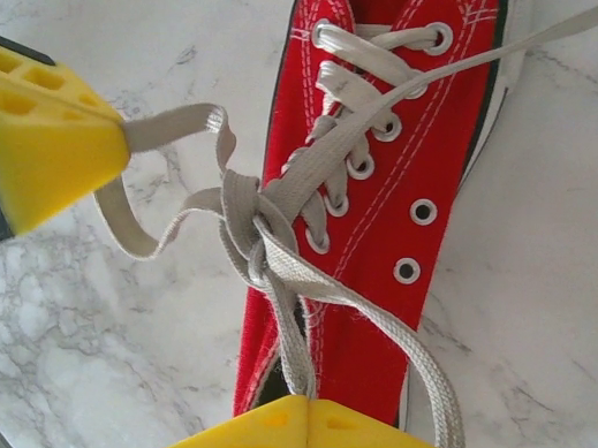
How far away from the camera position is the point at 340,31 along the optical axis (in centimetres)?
15.7

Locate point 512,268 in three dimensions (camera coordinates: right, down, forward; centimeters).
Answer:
(7.7, 1.6, 16.1)

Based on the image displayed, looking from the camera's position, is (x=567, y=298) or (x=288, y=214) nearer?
(x=288, y=214)

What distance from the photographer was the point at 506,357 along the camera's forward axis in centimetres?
15.9

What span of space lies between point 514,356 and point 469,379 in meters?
0.018

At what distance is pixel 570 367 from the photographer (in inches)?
5.87

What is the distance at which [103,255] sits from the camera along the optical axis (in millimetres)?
267

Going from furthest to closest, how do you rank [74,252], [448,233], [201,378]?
1. [74,252]
2. [201,378]
3. [448,233]

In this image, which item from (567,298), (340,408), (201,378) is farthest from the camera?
(201,378)

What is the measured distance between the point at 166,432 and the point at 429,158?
0.627 feet

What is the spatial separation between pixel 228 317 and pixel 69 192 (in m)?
0.108

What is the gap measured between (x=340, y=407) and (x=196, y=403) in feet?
0.531

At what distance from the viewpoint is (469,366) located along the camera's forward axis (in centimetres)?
16.4

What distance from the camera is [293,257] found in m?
0.107

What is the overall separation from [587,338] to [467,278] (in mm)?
43

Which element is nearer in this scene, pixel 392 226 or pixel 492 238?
pixel 392 226

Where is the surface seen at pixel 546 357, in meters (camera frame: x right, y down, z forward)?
(0.086, 0.046, 0.153)

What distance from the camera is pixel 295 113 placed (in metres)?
0.177

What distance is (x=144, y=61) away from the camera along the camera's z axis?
26.7 centimetres

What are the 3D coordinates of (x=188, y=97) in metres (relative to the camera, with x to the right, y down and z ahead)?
(-0.059, -0.068, 0.247)

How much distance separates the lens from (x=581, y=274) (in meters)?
0.151
